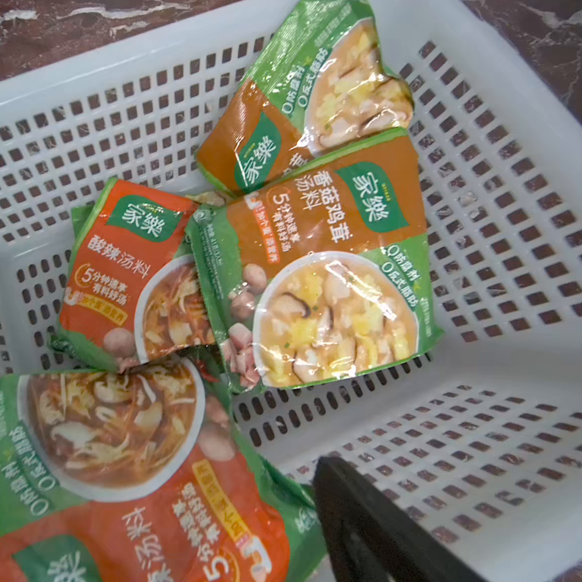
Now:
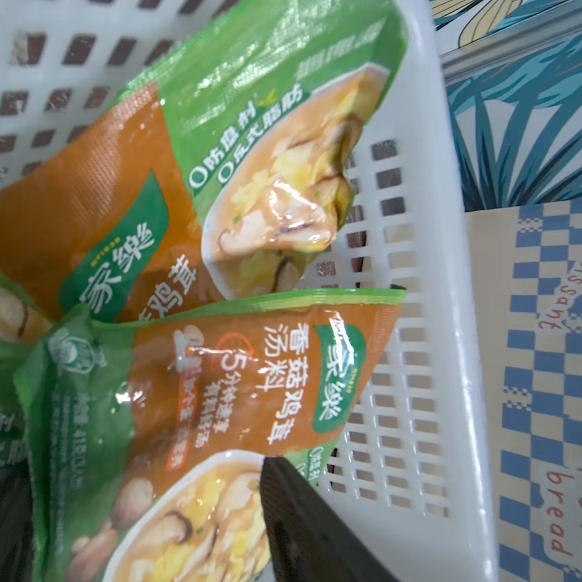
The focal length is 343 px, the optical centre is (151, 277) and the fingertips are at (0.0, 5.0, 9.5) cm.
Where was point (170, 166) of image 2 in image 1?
[270, 106]
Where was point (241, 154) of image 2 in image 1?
[308, 90]
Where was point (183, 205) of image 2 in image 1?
[285, 124]
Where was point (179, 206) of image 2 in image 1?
[283, 125]
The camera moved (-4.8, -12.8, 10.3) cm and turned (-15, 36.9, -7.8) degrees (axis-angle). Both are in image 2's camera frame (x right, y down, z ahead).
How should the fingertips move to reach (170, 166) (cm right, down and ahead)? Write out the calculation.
Same point in image 1: (270, 106)
Lens distortion: small, but non-square pixels can throw off triangulation
Estimated depth ≈ 8.8 cm
Right of the camera = (x - centre x) × depth / focal length = (170 - 151) × 8.8 / 343 = 0.5 cm
Down from the camera = (y - centre y) × depth / focal length = (166 - 277) × 8.8 / 343 = -2.8 cm
From the fingertips = (right, down, depth) - fingertips = (0.5, -2.8, 8.8) - (0.0, 5.0, 9.5) = (0.5, -7.8, -0.7) cm
Is that point where the fingertips would close? no
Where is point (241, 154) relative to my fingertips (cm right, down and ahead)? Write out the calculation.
Same point in image 1: (308, 90)
Lens distortion: small, but non-square pixels can throw off triangulation
Estimated depth ≈ 9.9 cm
Right of the camera ≈ 2.6 cm
Down from the camera ≈ -3.3 cm
From the fingertips = (right, down, depth) - fingertips = (2.6, -3.3, 9.9) - (0.0, 5.0, 9.5) = (2.6, -8.3, 0.4) cm
Is that point where the fingertips would close? no
